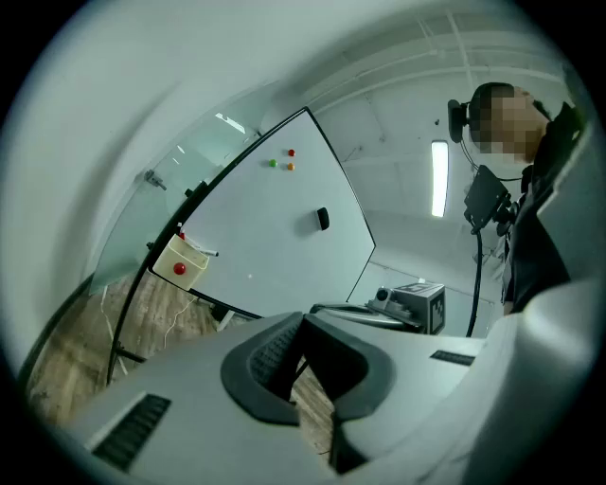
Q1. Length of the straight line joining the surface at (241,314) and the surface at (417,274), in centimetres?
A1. 348.2

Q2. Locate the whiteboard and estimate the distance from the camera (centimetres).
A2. (276,237), 57.4 cm

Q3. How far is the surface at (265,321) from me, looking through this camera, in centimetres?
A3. 9.0

